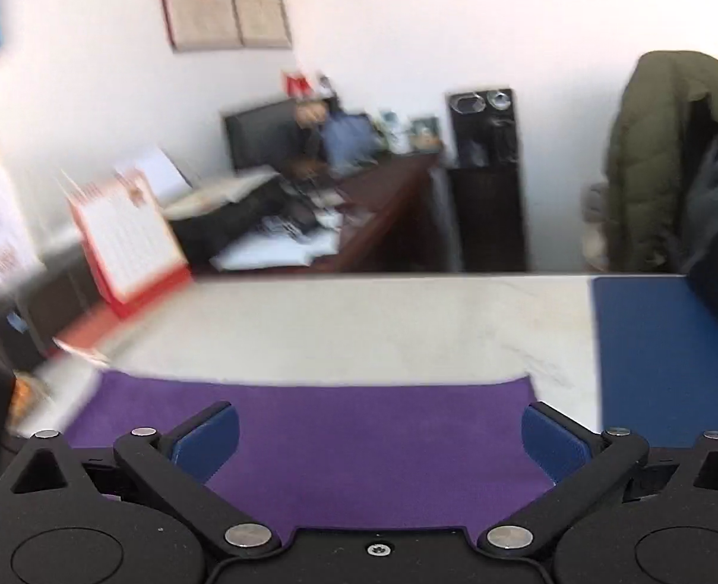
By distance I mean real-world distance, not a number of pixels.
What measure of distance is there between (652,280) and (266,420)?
1.872 ft

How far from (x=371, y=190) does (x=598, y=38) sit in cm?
126.3

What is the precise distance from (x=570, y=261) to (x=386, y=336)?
1.747 meters

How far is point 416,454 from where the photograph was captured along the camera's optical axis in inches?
15.62

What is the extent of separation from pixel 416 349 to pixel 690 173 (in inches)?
36.82

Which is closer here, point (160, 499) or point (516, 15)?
point (160, 499)

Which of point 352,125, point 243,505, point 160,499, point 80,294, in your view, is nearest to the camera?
point 160,499

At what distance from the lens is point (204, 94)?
1533 mm

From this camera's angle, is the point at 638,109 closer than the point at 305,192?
Yes

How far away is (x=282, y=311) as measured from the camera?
0.732 metres

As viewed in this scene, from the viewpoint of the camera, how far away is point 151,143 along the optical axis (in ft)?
4.333

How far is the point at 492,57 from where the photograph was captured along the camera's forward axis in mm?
1735

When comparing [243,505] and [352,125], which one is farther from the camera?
[352,125]

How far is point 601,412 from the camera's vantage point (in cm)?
38.1

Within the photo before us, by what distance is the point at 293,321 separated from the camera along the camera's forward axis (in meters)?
0.694

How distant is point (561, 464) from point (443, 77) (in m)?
2.077

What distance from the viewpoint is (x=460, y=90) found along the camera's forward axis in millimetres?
1864

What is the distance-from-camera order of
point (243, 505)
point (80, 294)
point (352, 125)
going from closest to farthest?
point (243, 505) → point (80, 294) → point (352, 125)

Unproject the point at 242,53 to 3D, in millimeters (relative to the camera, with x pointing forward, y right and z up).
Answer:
(1714, -520, 1049)

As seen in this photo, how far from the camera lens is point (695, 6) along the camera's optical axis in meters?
1.212

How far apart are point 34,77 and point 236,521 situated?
1398 mm

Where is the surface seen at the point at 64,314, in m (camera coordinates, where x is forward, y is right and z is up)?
(0.777, -0.612, -0.044)

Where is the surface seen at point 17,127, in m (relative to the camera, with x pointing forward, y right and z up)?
(0.872, -0.922, 0.443)
